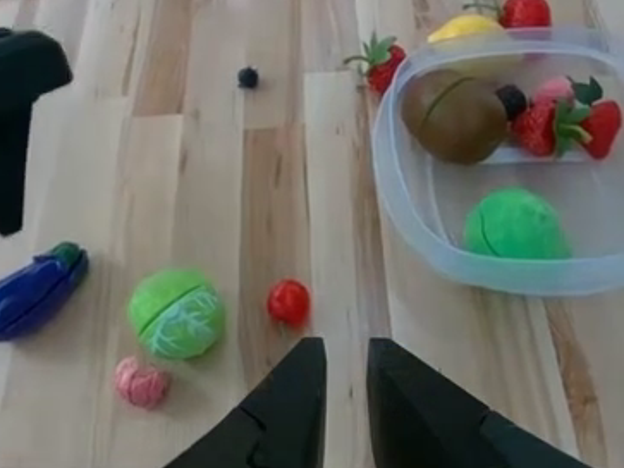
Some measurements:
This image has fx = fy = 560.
If a horizontal line sweeps up the photo from its bottom edge, which would it touch first, the purple eggplant @ (19, 301) or the small dark berry @ (509, 93)?
A: the small dark berry
B: the purple eggplant
Answer: B
In standard image coordinates, is the x value of the small dark berry @ (509, 93) greater than half the image width?
A: no
B: yes
Answer: B
For 'the gripper does not have the brown kiwi @ (451, 107) on its ___ side' to be accurate in the camera view, which word goes in the blank, left or right?
A: right
B: left
Answer: B
If I want to set a napkin beside the green leafy ball @ (176, 307) on the side facing the small dark berry @ (509, 93), which side of the green leafy ball @ (176, 307) is that in the image, left or right?
A: right
B: left
Answer: A
In the camera's view, shifting the gripper which way, left or right, would narrow the sideways gap to the green leafy ball @ (176, 307)?
A: left
B: right
Answer: A
